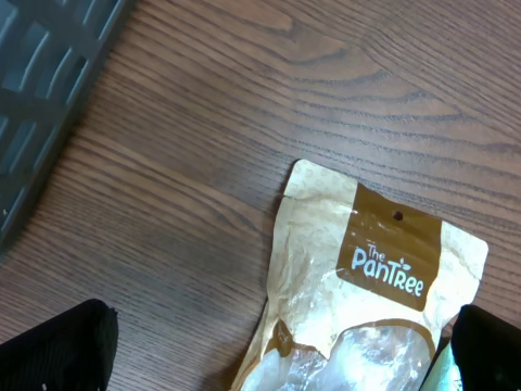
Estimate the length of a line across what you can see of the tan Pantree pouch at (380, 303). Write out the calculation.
Real size ≈ 12.4 cm
Edges: (269, 275), (448, 321)
Size in pixels = √((448 − 269)² + (321 − 275)²) = 185 px
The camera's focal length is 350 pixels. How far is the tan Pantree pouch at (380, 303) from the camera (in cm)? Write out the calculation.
Distance from the camera = focal length × real size ÷ size in pixels = 350 × 12.4 ÷ 185 = 23.5 cm
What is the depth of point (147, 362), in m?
0.238
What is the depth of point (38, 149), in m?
0.193
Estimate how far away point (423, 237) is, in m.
0.232
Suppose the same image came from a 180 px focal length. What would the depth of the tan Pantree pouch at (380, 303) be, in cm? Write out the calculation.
Distance from the camera = focal length × real size ÷ size in pixels = 180 × 12.4 ÷ 185 = 12.1 cm
